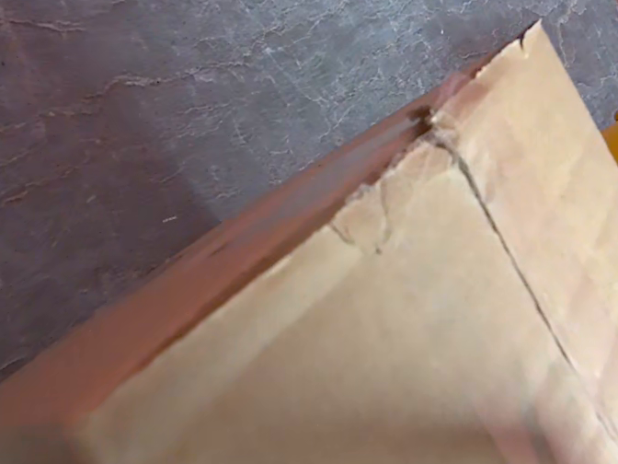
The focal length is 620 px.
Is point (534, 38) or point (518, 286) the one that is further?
point (534, 38)

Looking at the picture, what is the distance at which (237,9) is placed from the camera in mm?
308

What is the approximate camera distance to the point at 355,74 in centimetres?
34.5

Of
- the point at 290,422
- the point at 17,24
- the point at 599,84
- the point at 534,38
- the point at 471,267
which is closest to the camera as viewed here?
the point at 290,422

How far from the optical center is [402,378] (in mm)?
102

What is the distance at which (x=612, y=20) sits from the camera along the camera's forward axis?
558 millimetres

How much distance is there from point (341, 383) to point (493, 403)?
1.29 inches

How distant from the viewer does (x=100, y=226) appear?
24.4cm

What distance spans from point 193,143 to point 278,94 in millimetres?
57

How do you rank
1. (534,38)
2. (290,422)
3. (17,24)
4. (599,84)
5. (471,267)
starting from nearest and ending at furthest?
(290,422) < (471,267) < (534,38) < (17,24) < (599,84)

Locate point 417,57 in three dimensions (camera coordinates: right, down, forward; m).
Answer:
(0.070, -0.104, 0.383)

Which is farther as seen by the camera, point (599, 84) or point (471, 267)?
point (599, 84)

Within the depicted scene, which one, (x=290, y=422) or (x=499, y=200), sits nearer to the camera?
(x=290, y=422)

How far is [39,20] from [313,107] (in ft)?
0.44

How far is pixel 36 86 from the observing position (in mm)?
242

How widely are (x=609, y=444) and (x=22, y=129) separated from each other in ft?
0.70

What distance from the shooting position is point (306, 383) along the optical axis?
9.3 centimetres

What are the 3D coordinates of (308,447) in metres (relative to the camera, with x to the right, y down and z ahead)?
(0.000, 0.028, 0.091)

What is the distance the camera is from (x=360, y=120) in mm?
338

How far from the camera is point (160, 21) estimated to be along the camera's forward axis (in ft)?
0.92

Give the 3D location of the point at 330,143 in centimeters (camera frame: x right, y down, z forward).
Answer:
(1.2, -4.4, 32.2)

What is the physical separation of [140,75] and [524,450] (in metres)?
0.22

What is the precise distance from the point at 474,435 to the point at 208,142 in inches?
7.87
